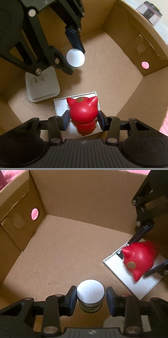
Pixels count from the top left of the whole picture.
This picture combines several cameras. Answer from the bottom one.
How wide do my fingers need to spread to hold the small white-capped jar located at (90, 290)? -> About 2.7cm across.
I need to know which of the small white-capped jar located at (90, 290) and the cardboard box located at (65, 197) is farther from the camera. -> The cardboard box is more distant.
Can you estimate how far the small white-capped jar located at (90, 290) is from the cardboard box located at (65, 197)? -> About 18.1cm apart.
